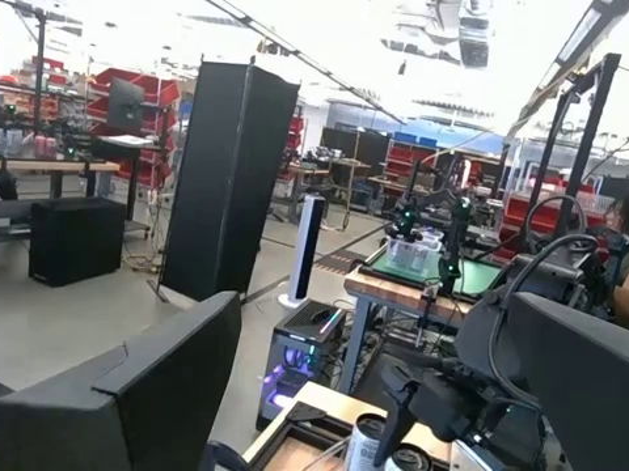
Question: Give me the depth of the spot at (x=329, y=319).
Answer: about 2.02 m

Question: Distance of the spot at (x=338, y=182) from the lens?
Answer: about 5.87 m

Question: Is the gap between the camera and the spot at (x=219, y=75) smaller than 4.1 m?
Answer: yes

